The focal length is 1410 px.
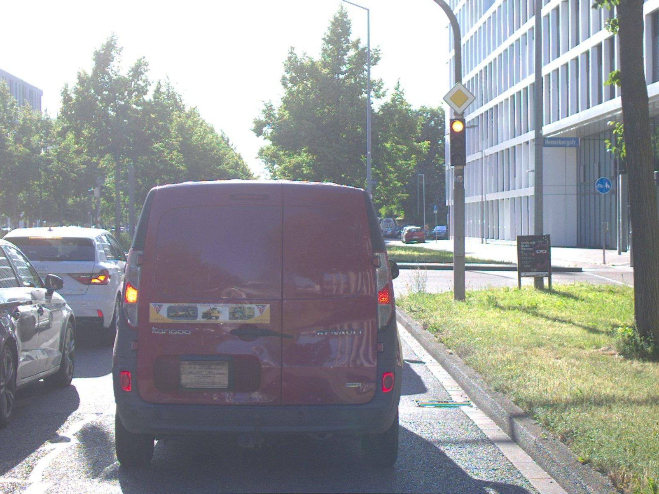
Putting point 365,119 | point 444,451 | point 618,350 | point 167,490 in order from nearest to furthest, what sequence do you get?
point 167,490 < point 444,451 < point 618,350 < point 365,119

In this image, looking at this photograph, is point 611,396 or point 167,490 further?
point 611,396

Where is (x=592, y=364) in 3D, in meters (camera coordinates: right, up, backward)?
(2.56, -1.13, -13.75)

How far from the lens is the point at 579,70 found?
251 ft

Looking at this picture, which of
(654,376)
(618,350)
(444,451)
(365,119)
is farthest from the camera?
(365,119)

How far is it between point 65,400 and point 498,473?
4.54 metres

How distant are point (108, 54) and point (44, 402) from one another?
59418 millimetres

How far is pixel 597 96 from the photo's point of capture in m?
71.1

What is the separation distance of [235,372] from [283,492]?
0.75m

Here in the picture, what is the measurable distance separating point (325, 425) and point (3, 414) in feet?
9.87

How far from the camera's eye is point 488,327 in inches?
718

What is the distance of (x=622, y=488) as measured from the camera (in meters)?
7.63

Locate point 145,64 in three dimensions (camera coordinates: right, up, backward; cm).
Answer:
(-906, 897, -6950)

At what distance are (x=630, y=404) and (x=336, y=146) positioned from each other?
5584cm

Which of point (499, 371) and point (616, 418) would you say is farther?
point (499, 371)

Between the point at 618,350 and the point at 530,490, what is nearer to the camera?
the point at 530,490

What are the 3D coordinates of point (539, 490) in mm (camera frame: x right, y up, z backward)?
(1234, -1418, -8292)

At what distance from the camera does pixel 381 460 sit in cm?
860

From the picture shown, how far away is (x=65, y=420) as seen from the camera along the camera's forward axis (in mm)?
10868

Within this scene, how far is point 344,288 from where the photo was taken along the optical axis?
27.1 feet

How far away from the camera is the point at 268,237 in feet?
27.0

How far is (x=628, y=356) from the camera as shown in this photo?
47.0 feet

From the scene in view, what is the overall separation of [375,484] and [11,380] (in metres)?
3.10
